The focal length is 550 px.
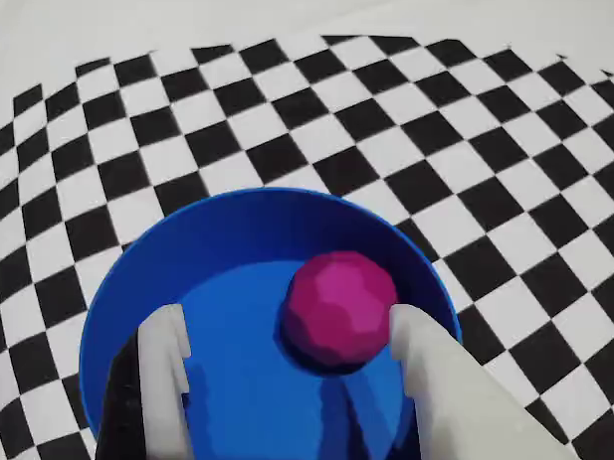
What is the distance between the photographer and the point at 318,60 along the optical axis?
0.796 ft

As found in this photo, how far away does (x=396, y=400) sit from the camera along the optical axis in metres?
0.16

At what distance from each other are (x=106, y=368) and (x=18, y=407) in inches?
2.25

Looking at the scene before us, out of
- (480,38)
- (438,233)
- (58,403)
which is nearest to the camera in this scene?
(58,403)

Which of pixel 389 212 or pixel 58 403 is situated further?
pixel 389 212

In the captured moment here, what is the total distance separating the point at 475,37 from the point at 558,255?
0.13 meters

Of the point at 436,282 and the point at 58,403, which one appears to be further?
the point at 58,403

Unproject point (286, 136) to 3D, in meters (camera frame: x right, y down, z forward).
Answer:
(-0.009, -0.038, 0.219)

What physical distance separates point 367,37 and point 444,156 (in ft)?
0.27

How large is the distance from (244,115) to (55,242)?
0.10m

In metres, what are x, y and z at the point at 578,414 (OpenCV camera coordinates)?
(0.088, 0.061, 0.149)

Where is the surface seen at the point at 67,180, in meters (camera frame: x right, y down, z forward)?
(-0.102, -0.021, 0.208)

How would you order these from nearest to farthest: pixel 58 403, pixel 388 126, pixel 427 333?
pixel 427 333 < pixel 58 403 < pixel 388 126

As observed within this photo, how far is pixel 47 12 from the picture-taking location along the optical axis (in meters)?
0.29

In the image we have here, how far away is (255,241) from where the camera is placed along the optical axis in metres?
0.18

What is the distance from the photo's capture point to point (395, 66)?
23.7cm

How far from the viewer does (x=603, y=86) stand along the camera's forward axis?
22.6 centimetres

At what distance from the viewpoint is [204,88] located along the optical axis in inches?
9.32

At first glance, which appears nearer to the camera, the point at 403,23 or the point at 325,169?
the point at 325,169

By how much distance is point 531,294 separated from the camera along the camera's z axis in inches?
6.84

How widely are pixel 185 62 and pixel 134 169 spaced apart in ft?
0.22

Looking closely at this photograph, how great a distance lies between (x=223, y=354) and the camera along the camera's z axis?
0.564 ft

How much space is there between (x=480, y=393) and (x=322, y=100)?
0.17 metres
